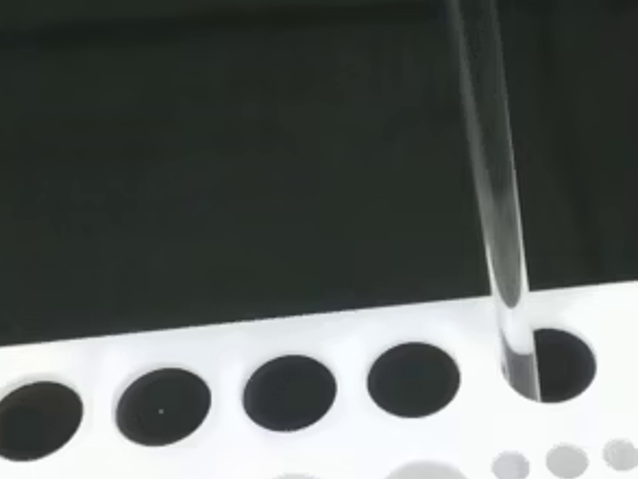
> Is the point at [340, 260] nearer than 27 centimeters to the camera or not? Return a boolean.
False
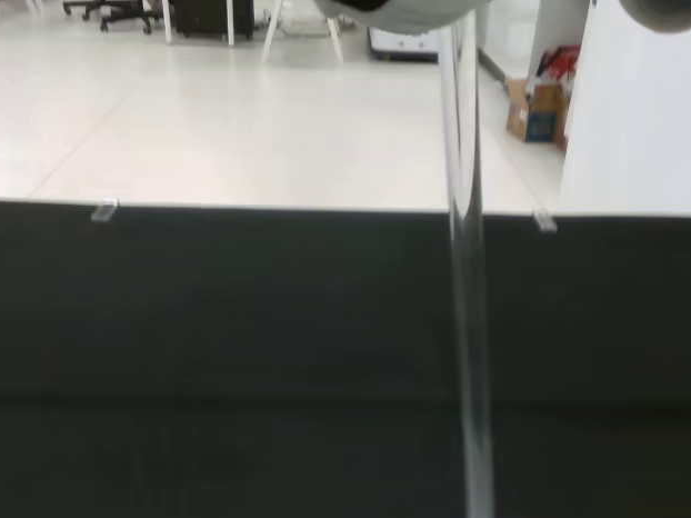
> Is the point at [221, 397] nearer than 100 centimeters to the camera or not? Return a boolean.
True
